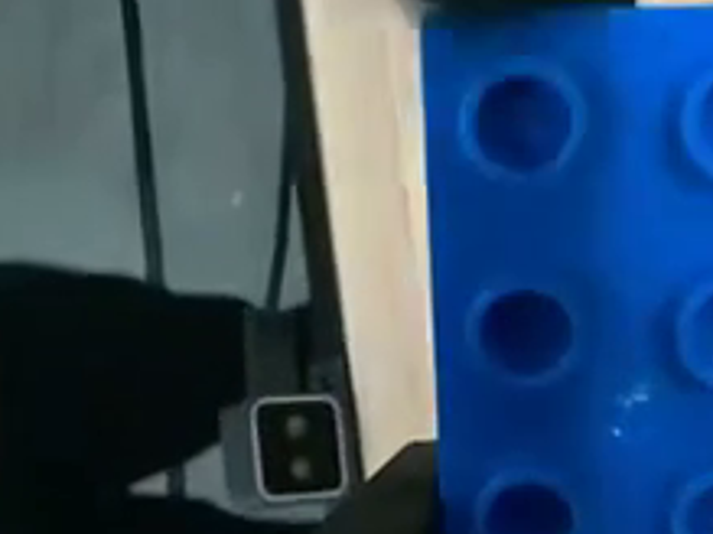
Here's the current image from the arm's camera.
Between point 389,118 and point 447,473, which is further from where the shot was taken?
point 389,118
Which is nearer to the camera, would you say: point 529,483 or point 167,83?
point 529,483
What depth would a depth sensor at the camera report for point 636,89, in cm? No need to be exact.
about 7 cm
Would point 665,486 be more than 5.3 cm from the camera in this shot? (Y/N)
Y
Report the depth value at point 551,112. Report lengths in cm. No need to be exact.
about 8 cm
